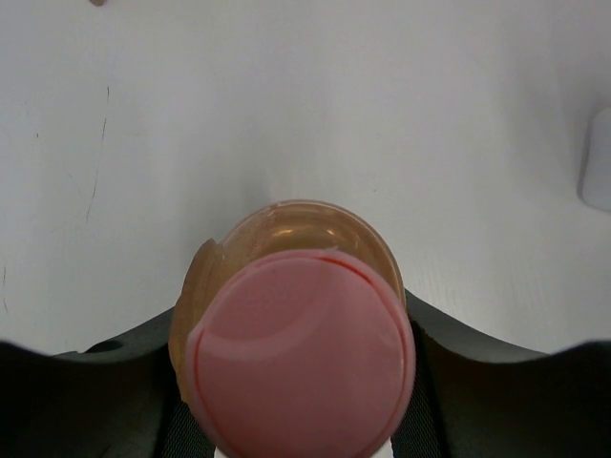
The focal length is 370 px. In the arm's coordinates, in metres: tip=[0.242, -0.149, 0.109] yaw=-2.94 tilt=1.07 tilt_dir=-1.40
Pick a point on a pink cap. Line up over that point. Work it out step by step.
Pink cap: pixel (300, 363)
Where the gripper would land: (304, 276)
Error right in the picture ≈ -0.004 m
Error up in the picture ≈ -0.022 m
Picture right, in the arm's axes = (cos(yaw), sin(yaw)) = (cos(-2.94), sin(-2.94)) = (-0.980, -0.200)
Picture up, in the arm's axes = (-sin(yaw), cos(yaw)) = (0.200, -0.980)
Move = error right × picture right + error up × picture up = -0.004 × (-0.980, -0.200) + (-0.022) × (0.200, -0.980) = (0.000, 0.022) m
Goal = tip + move = (0.242, -0.149) + (0.000, 0.022) = (0.242, -0.127) m
Length of the move = √(0.000² + 0.022²) = 0.022 m
Lined up to begin with (within 0.02 m)? 0.022 ≥ 0.02, so no
